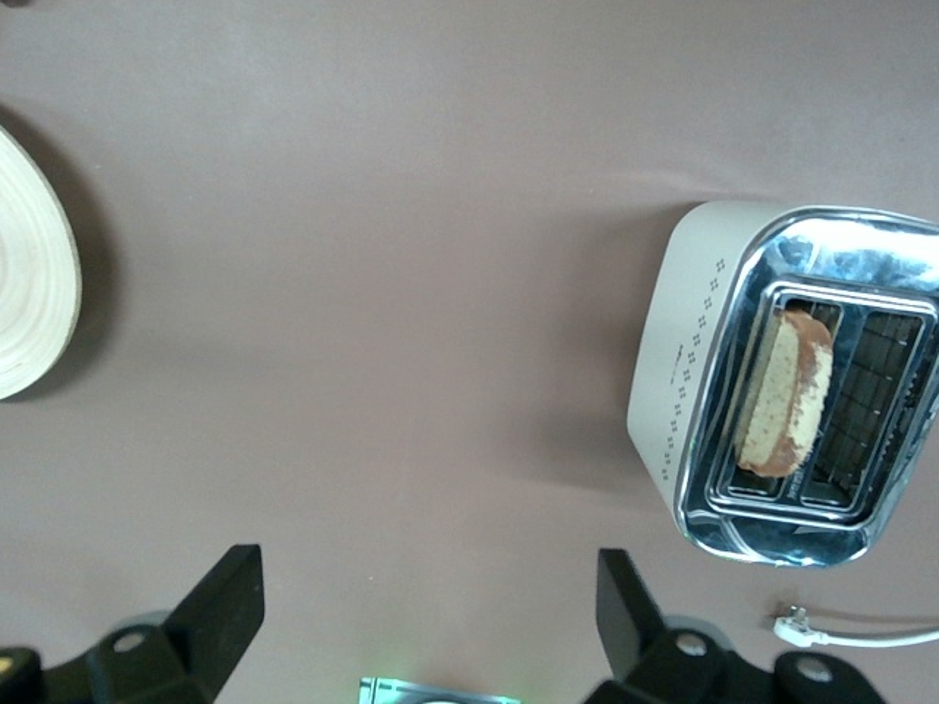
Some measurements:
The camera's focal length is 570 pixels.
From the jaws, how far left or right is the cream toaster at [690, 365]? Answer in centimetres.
Should be 16.6 cm right.
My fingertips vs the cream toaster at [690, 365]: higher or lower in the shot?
The fingertips are lower in the shot.
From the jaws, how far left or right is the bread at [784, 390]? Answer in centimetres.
Should be 20.7 cm right.
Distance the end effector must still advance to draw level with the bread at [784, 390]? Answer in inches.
7.5 in forward.
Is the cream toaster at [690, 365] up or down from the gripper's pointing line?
Shift up.
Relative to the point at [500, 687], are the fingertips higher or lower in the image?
In the image, the fingertips appear higher than the point at [500, 687].
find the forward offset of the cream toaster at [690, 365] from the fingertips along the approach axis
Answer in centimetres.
23.9 cm along the approach axis.
